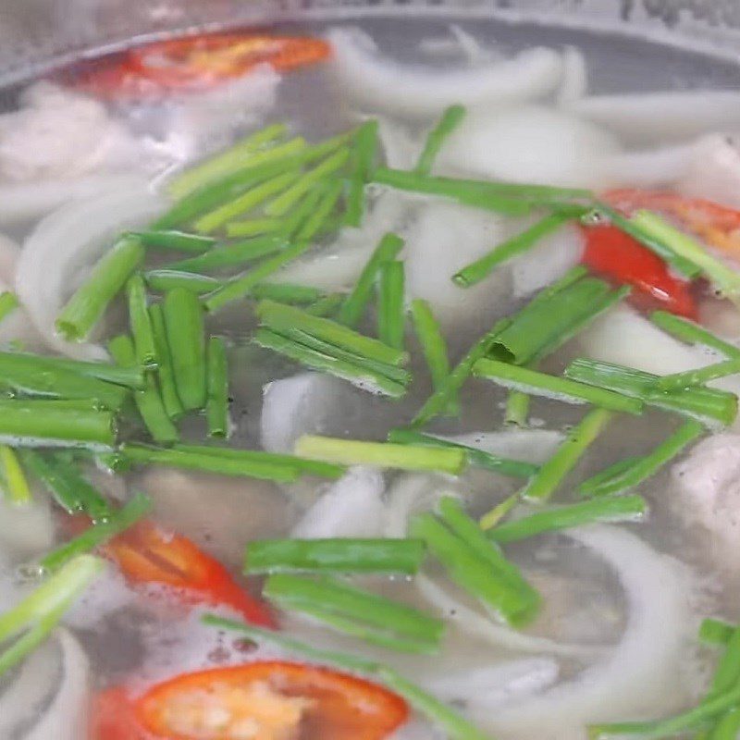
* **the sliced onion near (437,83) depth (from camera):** 14.1 in.
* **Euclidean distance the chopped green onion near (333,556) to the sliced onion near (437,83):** 5.8 in.
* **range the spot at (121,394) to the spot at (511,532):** 2.8 in.
